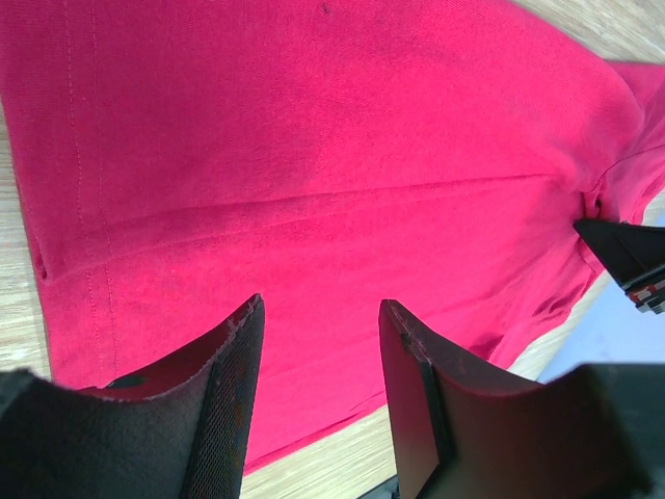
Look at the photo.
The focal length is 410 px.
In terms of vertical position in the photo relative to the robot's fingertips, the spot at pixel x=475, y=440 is further down.
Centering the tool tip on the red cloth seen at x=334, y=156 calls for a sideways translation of 4 mm right.
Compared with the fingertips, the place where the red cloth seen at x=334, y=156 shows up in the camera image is higher.
